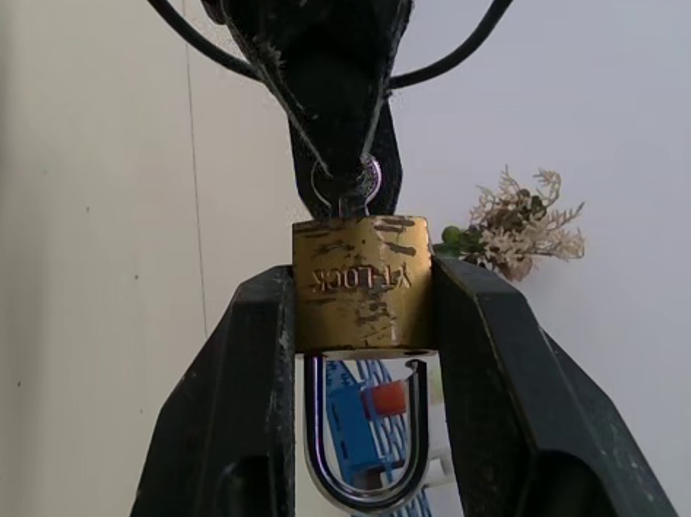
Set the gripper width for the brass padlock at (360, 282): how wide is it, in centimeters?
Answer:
2
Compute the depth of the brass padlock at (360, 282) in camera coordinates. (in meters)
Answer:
0.09
